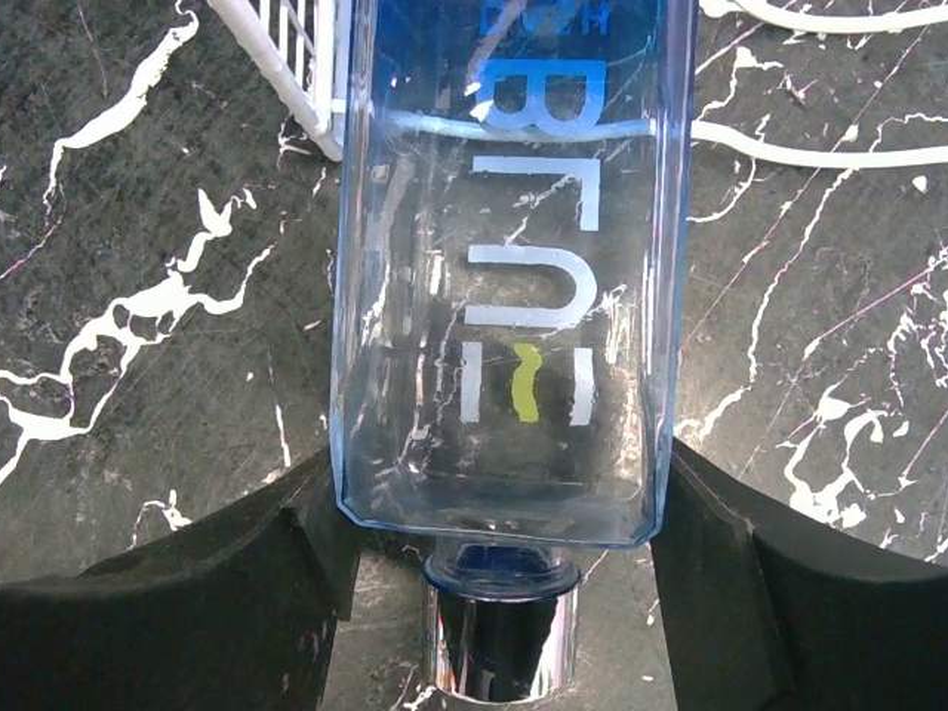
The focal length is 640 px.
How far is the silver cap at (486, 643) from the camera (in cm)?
13.1
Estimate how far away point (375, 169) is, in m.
0.11
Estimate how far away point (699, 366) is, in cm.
18.9
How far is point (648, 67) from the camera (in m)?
0.11
